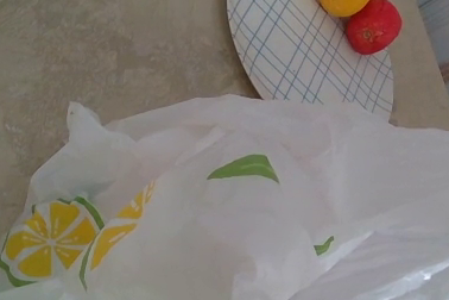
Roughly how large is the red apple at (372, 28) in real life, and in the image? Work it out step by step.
True size ≈ 6.6 cm
Edge pixels: (351, 47), (396, 8)
Size in pixels = √((396 − 351)² + (47 − 8)²) = 60 px
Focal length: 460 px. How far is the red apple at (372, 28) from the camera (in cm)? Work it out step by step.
Distance = focal length × true size / size in pixels = 460 × 6.6 / 60 = 50.6 cm
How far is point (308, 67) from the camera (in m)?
0.507
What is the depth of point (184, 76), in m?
0.407
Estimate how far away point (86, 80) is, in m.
0.350
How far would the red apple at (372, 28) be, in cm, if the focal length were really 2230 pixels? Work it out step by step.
Distance = focal length × true size / size in pixels = 2230 × 6.6 / 60 = 245.3 cm
